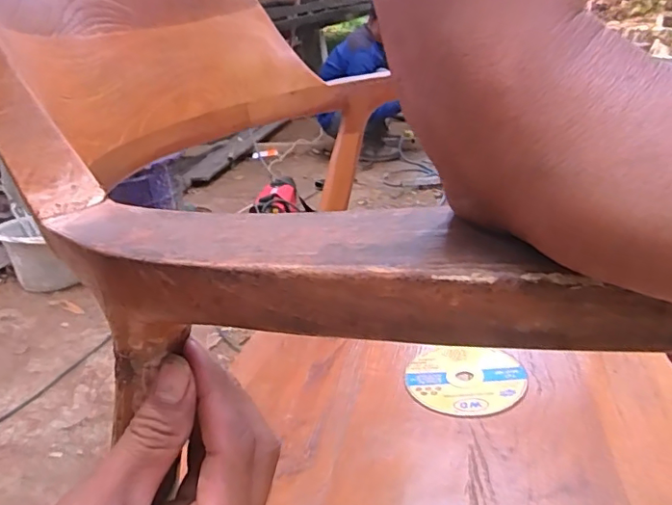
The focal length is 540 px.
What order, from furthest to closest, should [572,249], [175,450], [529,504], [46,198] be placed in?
[529,504], [46,198], [175,450], [572,249]

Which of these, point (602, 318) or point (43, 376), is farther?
point (43, 376)

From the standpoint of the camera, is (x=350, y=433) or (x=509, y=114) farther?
(x=350, y=433)

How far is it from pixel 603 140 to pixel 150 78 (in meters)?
0.435

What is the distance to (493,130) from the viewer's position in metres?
0.120

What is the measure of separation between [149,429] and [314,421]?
9.74 inches

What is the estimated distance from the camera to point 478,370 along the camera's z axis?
1.579ft

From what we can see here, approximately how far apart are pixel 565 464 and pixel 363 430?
148mm

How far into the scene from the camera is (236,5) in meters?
0.545

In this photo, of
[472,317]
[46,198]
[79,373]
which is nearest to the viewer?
[472,317]

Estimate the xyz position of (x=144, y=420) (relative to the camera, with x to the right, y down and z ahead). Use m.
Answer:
(-0.075, 0.066, 0.213)

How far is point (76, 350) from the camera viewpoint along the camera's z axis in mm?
1420

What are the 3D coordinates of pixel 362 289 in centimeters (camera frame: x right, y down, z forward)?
(0.7, 1.0, 14.3)

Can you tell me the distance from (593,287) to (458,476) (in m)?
0.288

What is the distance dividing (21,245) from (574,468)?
175.5 cm

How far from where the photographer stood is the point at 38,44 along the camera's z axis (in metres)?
0.346

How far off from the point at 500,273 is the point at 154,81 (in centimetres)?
42.1

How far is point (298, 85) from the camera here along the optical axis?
58.9 centimetres

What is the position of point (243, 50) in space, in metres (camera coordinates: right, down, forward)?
(-0.095, -0.206, 0.553)

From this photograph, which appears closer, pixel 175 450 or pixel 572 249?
pixel 572 249

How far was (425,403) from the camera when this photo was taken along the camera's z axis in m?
0.452

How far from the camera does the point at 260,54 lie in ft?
1.857

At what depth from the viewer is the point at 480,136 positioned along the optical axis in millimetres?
123
